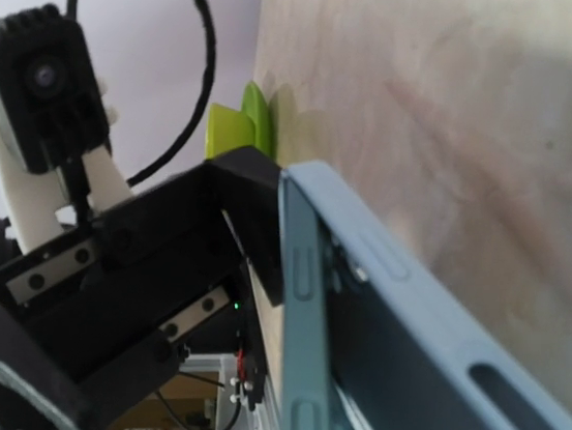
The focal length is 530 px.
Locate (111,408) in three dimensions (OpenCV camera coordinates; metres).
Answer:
(-0.063, 0.070, 0.180)

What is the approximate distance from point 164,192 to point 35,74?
0.066 metres

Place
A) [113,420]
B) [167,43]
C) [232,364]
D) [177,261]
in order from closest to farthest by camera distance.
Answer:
[113,420], [177,261], [167,43], [232,364]

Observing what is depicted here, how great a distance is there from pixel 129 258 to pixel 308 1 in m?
0.248

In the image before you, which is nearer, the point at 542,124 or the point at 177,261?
the point at 542,124

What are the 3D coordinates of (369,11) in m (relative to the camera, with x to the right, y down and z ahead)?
(0.040, -0.098, 0.243)

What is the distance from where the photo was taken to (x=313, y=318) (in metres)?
0.088

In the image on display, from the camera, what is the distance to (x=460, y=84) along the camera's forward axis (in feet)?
0.532

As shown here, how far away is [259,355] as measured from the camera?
1.648ft

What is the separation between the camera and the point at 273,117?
483 millimetres

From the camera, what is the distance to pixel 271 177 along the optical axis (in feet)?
0.611

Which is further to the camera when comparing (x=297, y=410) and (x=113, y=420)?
(x=113, y=420)

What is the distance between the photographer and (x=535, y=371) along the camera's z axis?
0.124 metres

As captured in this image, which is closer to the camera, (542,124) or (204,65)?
(542,124)

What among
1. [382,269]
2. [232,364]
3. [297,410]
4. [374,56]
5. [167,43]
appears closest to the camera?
[297,410]

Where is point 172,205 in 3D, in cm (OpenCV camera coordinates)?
(-4.5, -0.4, 20.4)

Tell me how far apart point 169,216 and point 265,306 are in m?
0.316

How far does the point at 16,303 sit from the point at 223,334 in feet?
1.285

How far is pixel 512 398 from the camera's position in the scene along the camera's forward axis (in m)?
0.072

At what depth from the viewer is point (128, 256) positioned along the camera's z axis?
0.194 meters

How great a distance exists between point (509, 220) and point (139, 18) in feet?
1.922

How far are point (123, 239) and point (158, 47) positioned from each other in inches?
19.93

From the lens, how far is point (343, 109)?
28.1 centimetres
